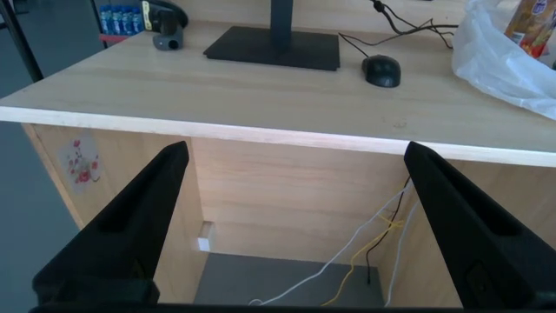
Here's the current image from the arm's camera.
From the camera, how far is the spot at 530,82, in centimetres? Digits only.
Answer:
35.6
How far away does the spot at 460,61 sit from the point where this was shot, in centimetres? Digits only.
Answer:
43.2
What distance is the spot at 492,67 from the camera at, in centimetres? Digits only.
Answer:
38.4
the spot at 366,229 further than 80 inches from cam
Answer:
no
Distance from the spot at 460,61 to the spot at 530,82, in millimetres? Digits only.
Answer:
101
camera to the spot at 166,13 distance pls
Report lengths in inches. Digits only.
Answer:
20.2
